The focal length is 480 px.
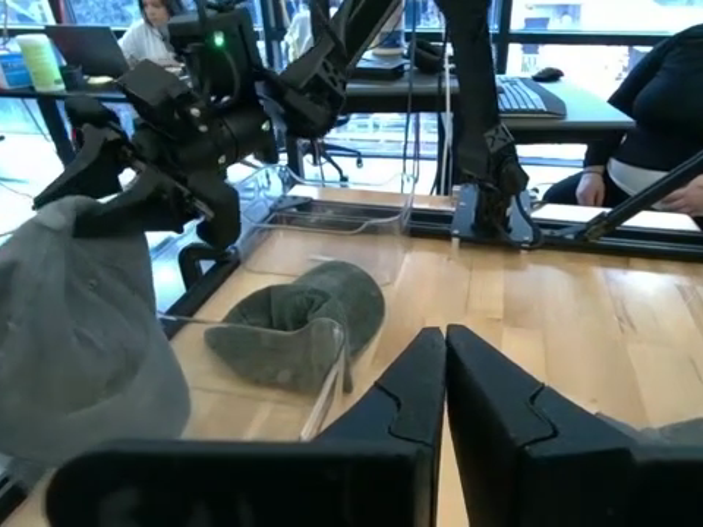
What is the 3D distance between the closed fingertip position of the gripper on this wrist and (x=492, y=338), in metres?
0.474

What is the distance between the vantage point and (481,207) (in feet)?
2.403

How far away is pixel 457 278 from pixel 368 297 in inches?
6.15

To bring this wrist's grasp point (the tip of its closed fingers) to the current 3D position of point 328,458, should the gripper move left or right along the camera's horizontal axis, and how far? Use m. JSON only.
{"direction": "left", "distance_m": 0.022}

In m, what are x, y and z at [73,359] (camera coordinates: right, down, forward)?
(-0.193, 0.067, 0.347)

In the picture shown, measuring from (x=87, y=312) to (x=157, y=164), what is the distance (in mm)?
136

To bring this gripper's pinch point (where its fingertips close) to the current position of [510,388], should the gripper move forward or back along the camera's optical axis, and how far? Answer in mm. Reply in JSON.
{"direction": "back", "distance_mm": 37}

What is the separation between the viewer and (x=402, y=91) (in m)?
1.088

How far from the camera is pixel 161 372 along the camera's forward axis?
0.401 m

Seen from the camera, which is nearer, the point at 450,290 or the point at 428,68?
the point at 450,290

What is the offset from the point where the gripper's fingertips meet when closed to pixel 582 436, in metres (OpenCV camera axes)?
(0.008, 0.002, -0.052)

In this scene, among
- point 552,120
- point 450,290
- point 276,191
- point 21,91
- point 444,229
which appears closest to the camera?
point 450,290

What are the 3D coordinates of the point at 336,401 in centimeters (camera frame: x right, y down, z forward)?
(-1.4, 13.8, 47.6)

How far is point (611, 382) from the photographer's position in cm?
47.7

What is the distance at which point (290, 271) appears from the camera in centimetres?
68.9

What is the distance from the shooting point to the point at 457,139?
1.078 meters

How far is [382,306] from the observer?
0.598 m

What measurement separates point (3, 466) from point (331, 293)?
0.322 meters

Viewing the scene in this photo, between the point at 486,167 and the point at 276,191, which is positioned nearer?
the point at 486,167

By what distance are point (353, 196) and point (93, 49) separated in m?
2.058

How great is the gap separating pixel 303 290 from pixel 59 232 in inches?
10.01

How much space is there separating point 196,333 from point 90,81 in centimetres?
217.8

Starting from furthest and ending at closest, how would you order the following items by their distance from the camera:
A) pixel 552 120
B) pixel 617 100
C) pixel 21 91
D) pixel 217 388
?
pixel 21 91 > pixel 617 100 > pixel 552 120 > pixel 217 388

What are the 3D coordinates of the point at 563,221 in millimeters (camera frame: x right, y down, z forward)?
(349, -69, 753)

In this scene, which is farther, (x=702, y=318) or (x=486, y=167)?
(x=486, y=167)

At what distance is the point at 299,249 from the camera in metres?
0.742

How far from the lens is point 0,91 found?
7.278 feet
